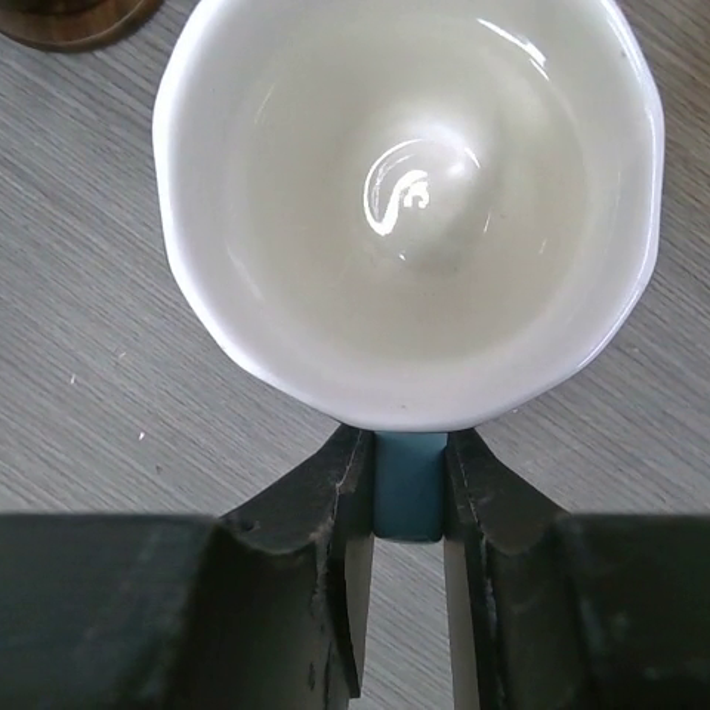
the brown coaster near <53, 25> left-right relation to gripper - Left.
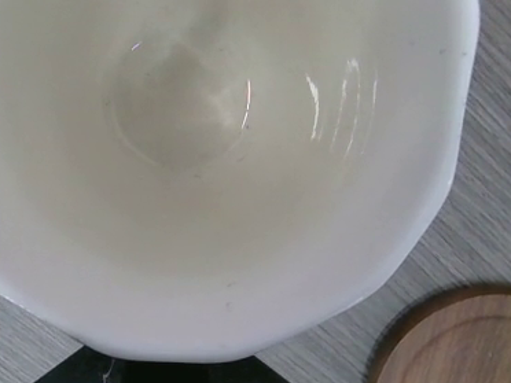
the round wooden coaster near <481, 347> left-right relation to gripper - Right.
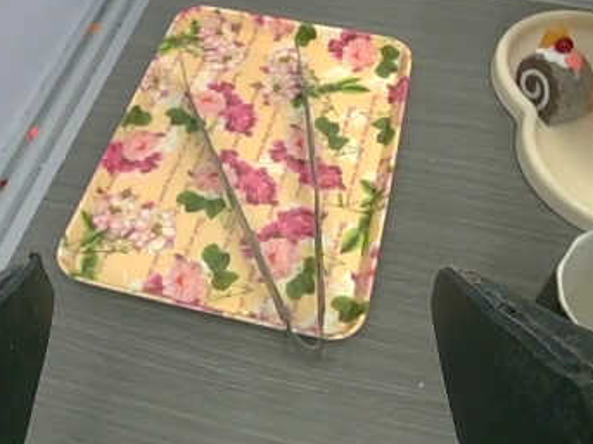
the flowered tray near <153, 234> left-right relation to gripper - Left.
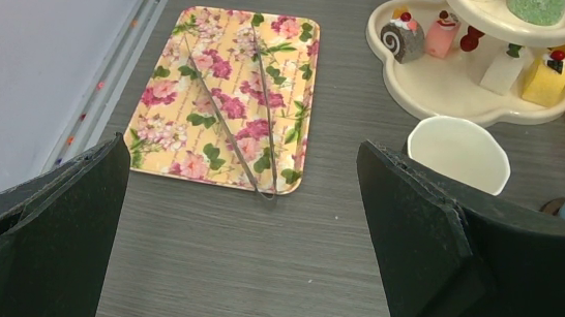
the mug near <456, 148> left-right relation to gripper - Right.
